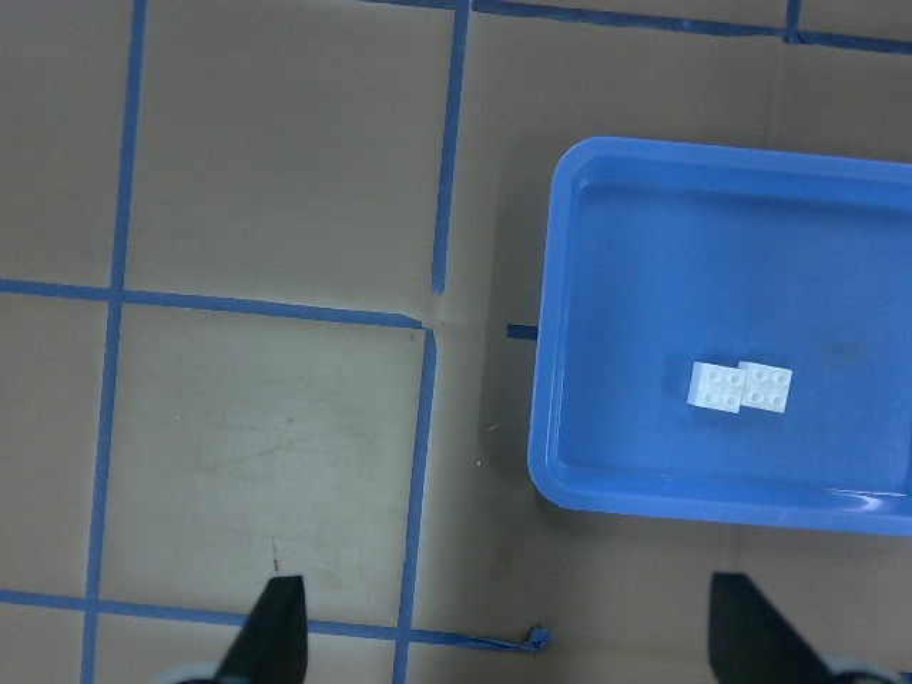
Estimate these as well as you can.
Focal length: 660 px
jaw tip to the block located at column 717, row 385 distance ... 365 millimetres
